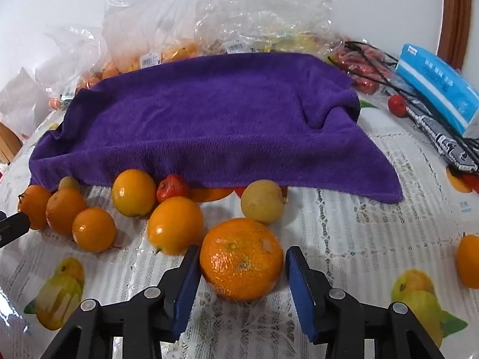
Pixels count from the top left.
How wide is the little orange near (242, 254) where the fingers would close on it? -> 40 mm
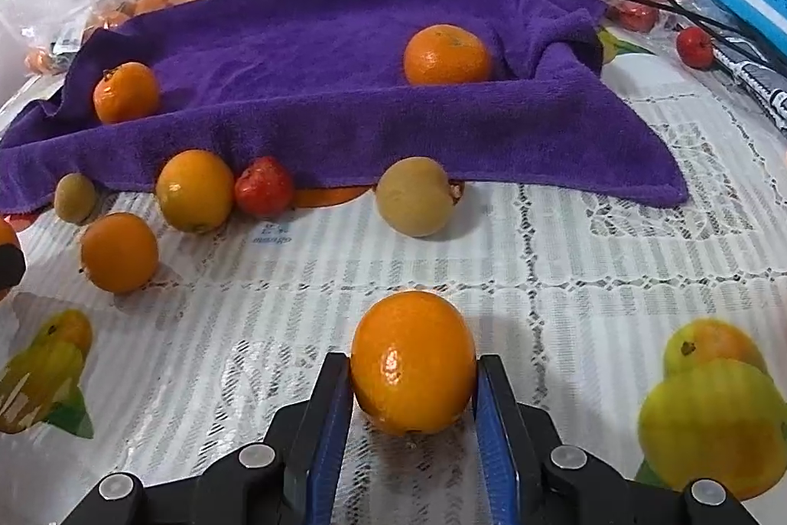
How wide is the smoother orange near (414, 350) where the fingers would close on it? -> 30 mm
